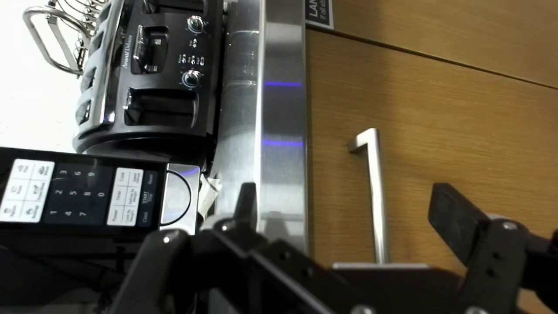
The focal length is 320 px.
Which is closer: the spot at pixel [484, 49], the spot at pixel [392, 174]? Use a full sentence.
For the spot at pixel [484, 49] versus the spot at pixel [392, 174], closer to the camera is the spot at pixel [392, 174].
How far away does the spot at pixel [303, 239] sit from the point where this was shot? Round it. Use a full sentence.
The image puts the spot at pixel [303, 239] at a depth of 20 cm.
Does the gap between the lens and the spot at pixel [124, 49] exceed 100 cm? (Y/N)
N
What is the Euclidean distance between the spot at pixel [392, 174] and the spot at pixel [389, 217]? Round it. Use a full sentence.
The distance of the spot at pixel [392, 174] from the spot at pixel [389, 217] is about 4 cm.
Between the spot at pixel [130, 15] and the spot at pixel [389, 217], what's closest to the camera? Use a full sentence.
Of the two, the spot at pixel [130, 15] and the spot at pixel [389, 217], the one nearest the camera is the spot at pixel [389, 217].
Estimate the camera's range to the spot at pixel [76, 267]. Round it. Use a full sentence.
The spot at pixel [76, 267] sits 34 cm from the camera.
